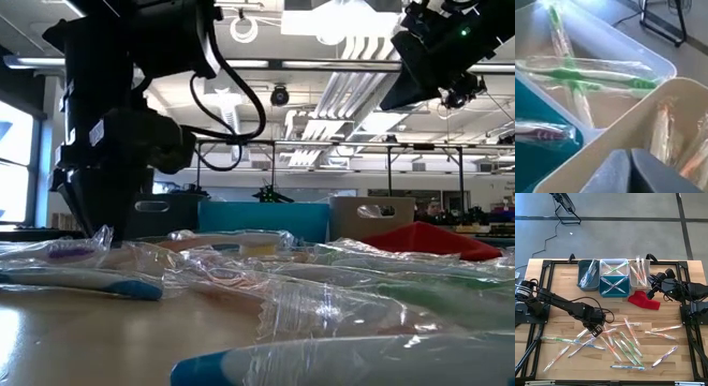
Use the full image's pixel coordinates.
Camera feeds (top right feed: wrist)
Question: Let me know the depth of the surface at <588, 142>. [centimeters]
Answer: 29.1 centimeters

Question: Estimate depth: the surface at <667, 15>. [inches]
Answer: 85.9 inches

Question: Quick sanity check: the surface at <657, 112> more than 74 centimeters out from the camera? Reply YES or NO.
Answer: NO

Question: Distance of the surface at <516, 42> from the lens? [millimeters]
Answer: 430 millimeters

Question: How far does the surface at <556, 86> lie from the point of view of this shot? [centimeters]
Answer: 40.0 centimeters

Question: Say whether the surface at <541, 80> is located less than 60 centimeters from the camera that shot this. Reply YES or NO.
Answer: YES

